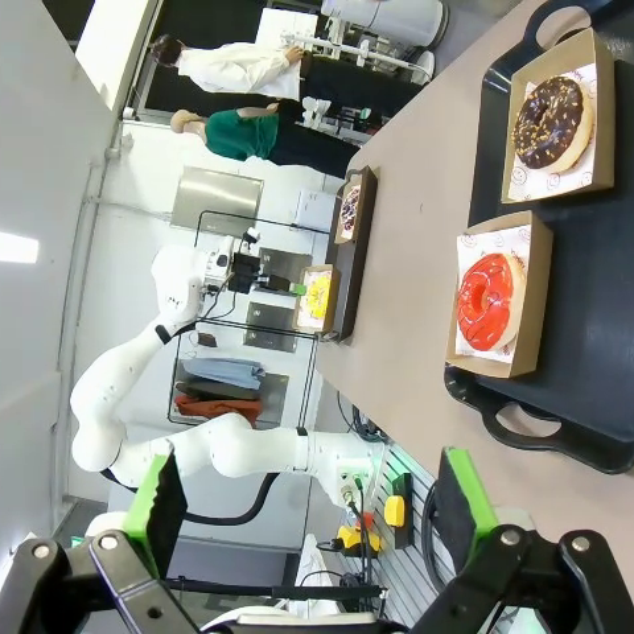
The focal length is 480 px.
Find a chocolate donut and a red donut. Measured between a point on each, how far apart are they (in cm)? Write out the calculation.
Chocolate donut: at (551, 135), depth ~ 33.7 cm
Red donut: at (492, 291), depth ~ 40.3 cm
Gap across the image ~ 13.2 cm
Depth gap = 40.3 - 33.7 = 6.6 cm
Distance = sqrt(gap across the image**2 + depth gap**2) = sqrt(13.2**2 + 6.6**2) = 14.8 cm
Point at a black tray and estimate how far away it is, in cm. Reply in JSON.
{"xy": [595, 383], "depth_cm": 30.7}
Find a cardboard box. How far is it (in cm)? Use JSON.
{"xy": [525, 362], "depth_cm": 37.4}
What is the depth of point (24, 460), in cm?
318.9
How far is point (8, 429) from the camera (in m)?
2.900
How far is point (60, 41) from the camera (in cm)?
252.4
